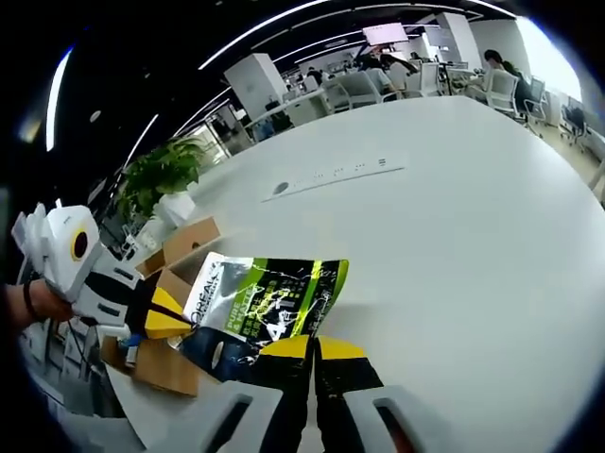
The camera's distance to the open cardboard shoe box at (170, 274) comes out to 22 cm.
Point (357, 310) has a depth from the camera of 17 cm.
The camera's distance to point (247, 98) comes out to 394 cm.
